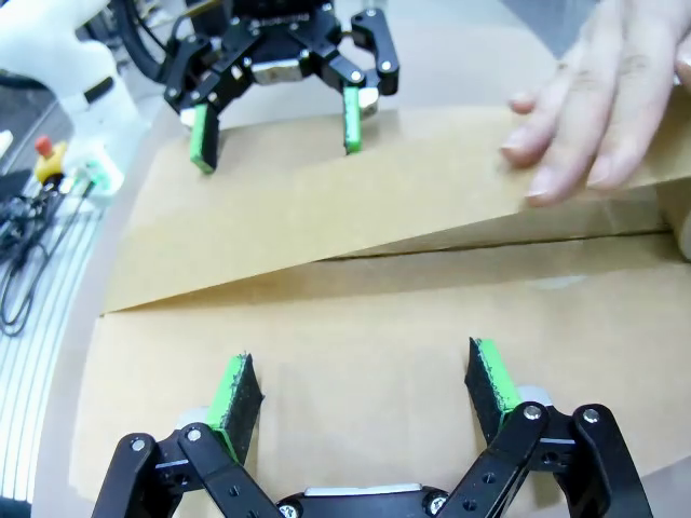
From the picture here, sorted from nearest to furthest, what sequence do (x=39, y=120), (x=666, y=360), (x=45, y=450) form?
(x=666, y=360) < (x=45, y=450) < (x=39, y=120)

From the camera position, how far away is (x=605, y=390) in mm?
128

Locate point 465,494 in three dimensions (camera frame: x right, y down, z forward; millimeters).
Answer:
(24, 45, 67)

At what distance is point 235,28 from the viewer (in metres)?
0.22

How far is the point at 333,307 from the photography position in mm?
166

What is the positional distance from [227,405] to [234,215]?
0.10m

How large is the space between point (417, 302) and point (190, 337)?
10.0 centimetres

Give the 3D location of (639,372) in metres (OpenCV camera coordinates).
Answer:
(0.124, 0.044, 0.129)

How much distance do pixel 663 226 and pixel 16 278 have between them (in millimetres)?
835

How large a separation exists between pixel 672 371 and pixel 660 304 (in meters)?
0.03

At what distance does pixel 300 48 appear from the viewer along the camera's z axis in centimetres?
21.5

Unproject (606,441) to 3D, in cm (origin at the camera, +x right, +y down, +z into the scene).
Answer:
(6.3, 4.2, 7.4)

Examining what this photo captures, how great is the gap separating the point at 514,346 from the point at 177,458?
12.5 centimetres

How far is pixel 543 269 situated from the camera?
0.17 meters

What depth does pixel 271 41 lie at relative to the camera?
220 millimetres

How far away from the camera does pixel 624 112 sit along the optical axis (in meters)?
0.11

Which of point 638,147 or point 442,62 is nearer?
point 638,147

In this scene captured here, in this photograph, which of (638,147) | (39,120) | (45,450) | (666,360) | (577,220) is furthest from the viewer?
(39,120)

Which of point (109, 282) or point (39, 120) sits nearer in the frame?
point (109, 282)

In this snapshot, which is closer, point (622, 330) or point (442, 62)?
point (622, 330)

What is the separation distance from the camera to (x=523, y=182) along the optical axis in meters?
0.15

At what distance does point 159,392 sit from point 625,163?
0.20 m

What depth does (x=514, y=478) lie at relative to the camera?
0.07 m
